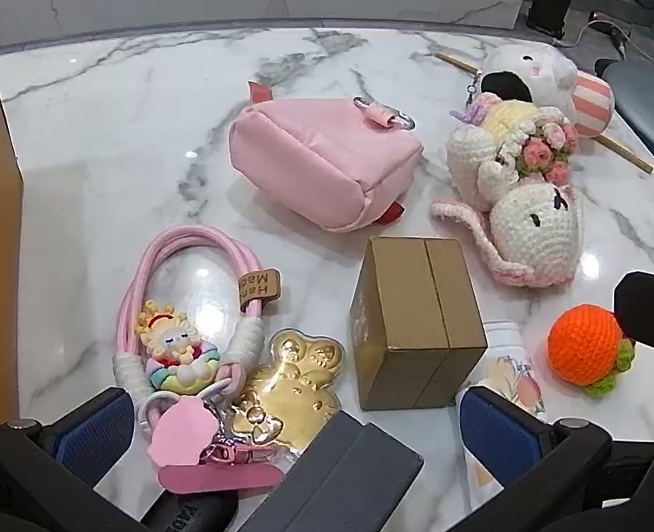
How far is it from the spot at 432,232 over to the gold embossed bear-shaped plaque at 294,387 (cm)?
13.7 centimetres
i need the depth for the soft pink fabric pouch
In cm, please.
26.5 centimetres
